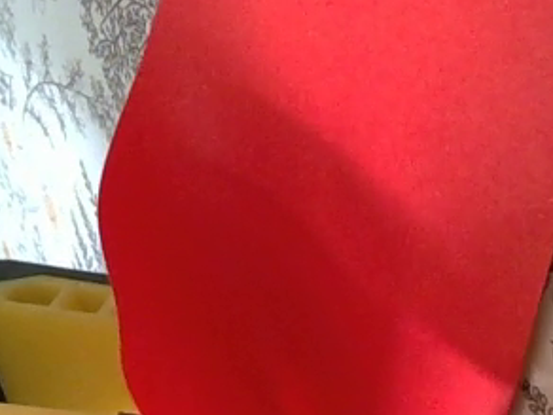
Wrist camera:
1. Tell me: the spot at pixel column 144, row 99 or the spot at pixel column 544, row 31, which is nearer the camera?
The spot at pixel column 544, row 31
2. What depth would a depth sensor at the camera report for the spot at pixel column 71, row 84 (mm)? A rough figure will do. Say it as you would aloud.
Two hundred thirty millimetres
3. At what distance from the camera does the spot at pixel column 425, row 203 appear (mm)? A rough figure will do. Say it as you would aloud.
Ninety-two millimetres
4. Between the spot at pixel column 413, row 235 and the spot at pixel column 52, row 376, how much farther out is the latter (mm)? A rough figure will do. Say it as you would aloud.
Sixty-five millimetres
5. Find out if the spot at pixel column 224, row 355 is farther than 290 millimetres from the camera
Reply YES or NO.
NO
